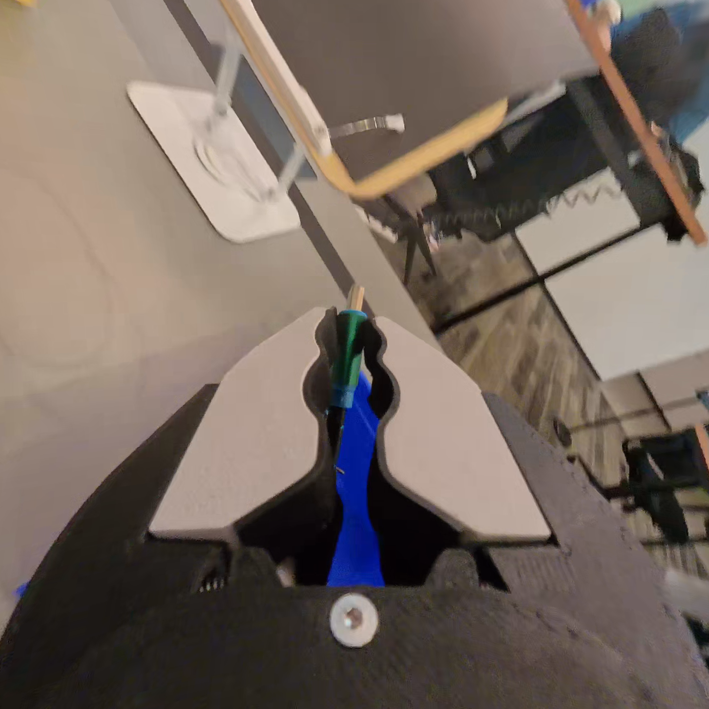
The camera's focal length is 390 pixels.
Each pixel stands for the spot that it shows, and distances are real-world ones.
Report the point-to-point distance between pixel <547, 260> and pixel <31, 520>.
About 185.5 inches
Which of pixel <331, 302> and pixel <232, 433> is at the front, depth-wise?
Pixel <232, 433>
depth of pixel <496, 147>
About 80.3 inches
Give me the direct distance from pixel <496, 147> to pixel <331, 302>.
About 75.8 inches
Depth reading at pixel <388, 369>?
About 3.9 inches
Can you tell how far pixel <266, 34> is from the camera?
About 15.2 inches
